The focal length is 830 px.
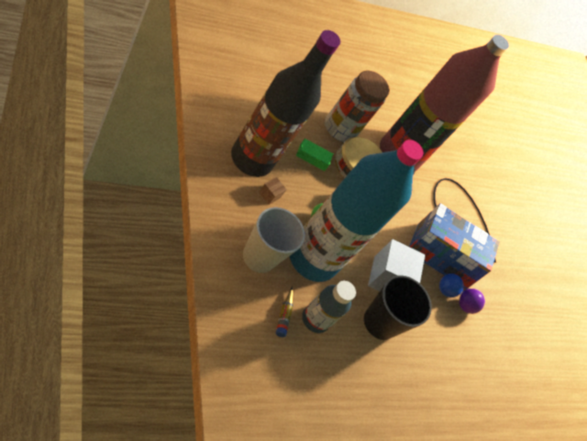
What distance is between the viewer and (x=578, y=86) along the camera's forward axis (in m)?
1.854

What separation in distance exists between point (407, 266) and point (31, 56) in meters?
0.714

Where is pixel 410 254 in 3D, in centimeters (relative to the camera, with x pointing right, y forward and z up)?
(18.7, 133.2, -5.5)

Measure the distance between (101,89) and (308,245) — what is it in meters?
1.254

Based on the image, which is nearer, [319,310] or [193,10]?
[319,310]

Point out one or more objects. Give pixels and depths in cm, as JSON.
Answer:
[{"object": "cube", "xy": [395, 264], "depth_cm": 131.0}]

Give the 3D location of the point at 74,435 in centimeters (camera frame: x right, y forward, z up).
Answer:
(-20.5, 78.0, -20.0)

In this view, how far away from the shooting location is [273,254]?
3.961 feet

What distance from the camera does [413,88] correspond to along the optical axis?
1.626 m

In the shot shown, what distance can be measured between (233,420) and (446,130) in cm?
60.2

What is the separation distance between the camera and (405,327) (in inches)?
48.66

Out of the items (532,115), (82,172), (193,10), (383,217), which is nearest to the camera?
(82,172)

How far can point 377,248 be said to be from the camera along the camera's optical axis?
1.390 meters

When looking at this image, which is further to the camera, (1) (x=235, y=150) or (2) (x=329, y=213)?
(1) (x=235, y=150)

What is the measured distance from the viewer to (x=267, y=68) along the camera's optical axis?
4.900ft

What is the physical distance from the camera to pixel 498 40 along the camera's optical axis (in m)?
1.280

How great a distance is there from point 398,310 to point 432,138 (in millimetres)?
306

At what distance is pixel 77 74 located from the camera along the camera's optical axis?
0.985 m
